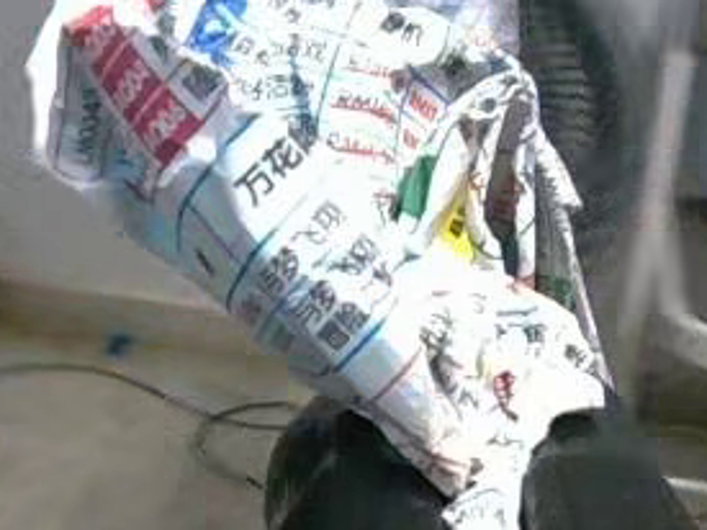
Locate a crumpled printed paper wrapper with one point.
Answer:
[320,124]

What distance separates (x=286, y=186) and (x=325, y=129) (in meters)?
0.012

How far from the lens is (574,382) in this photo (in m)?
0.077

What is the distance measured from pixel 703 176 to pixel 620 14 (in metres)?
0.621

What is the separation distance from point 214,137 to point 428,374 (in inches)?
0.84

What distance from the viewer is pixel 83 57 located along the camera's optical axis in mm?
74

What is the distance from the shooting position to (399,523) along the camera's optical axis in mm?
64

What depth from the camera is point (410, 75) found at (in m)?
0.089

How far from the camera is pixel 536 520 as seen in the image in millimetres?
66

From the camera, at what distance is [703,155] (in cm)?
108.3

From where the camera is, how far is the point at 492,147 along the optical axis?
8.8cm

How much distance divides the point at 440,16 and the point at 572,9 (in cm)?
43.9

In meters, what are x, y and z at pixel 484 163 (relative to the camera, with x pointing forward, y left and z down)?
(0.087, -0.011, -0.008)

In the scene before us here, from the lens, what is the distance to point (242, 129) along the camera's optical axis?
71 mm

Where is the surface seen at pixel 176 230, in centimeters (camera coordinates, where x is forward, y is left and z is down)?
(7.2, 1.2, -0.2)
